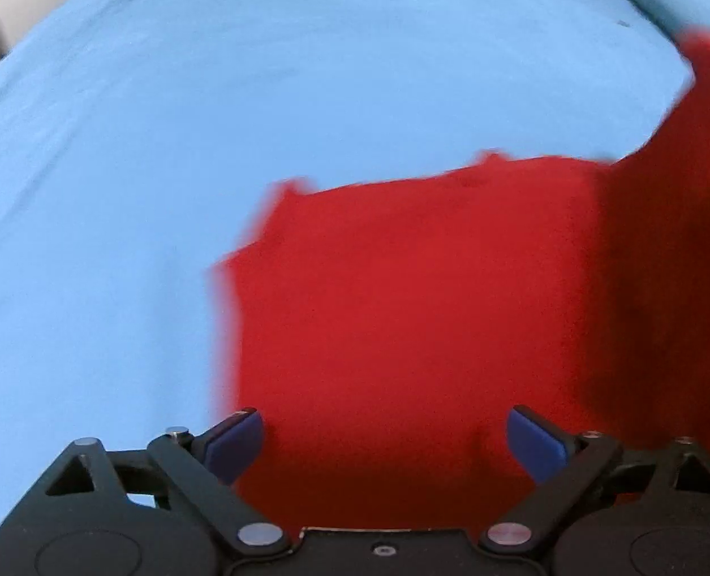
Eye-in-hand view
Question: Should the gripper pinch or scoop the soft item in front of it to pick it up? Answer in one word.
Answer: Pinch

Question: depth of the surface at <202, 89>
I need it in inches.
Answer: 13.6 inches

Question: Is the blue bedsheet at <219, 123> out past 20 inches from the camera? Return a boolean.
Answer: False

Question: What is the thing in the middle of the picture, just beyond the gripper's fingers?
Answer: A piece of red fabric

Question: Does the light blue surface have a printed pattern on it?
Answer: No, it looks plain, with only some faint creases.

